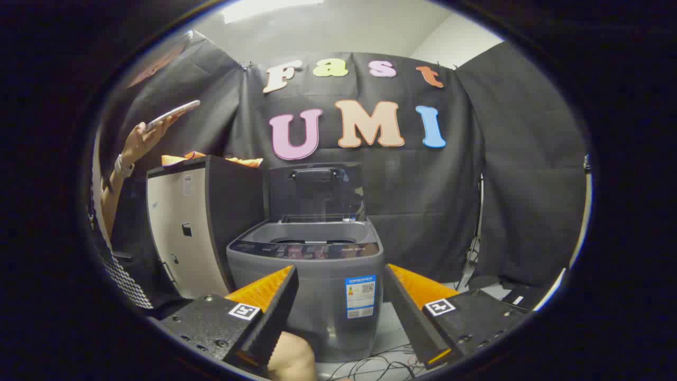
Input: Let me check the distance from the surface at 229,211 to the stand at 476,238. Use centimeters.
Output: 122.7 cm
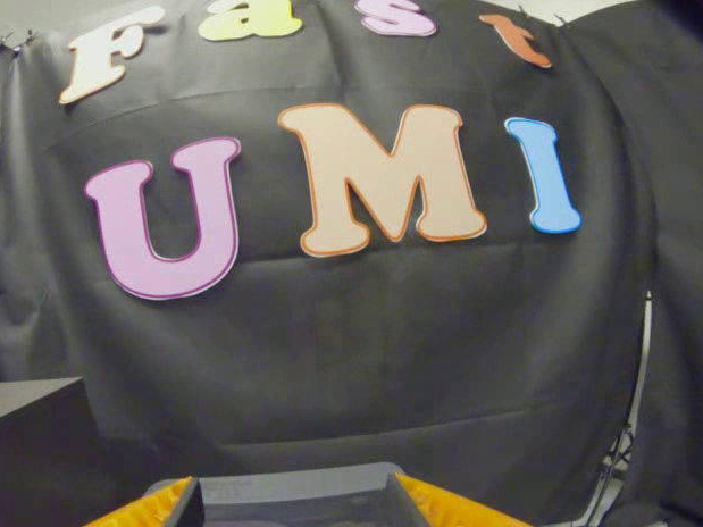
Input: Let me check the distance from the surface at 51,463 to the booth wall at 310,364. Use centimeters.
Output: 43.9 cm
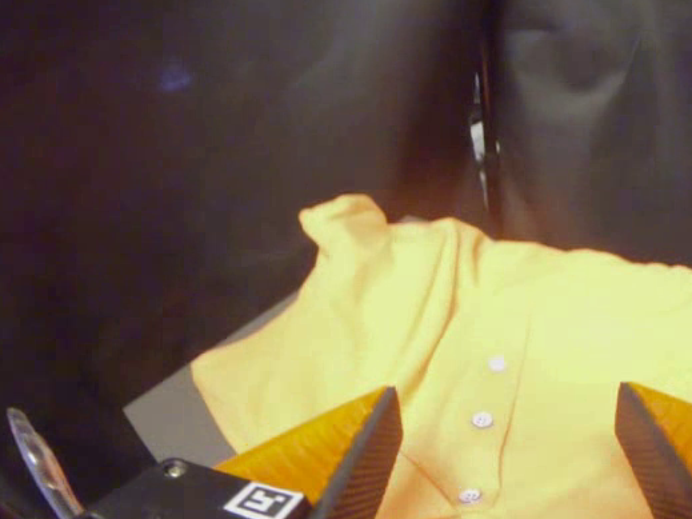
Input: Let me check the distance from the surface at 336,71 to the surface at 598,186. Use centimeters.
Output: 31.8 cm
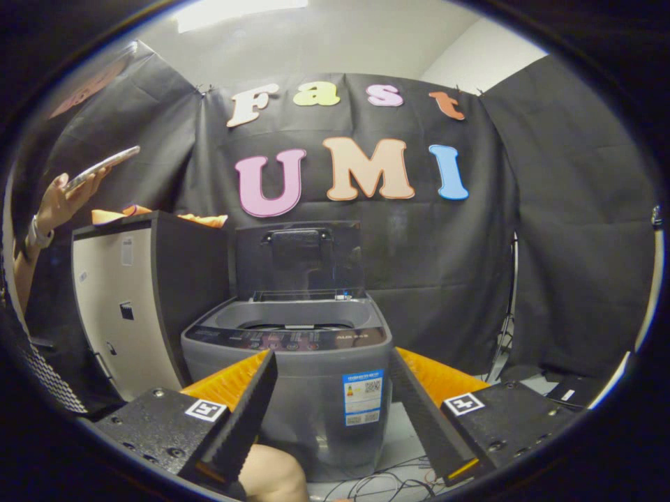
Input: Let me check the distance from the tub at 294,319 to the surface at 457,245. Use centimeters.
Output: 61.3 cm
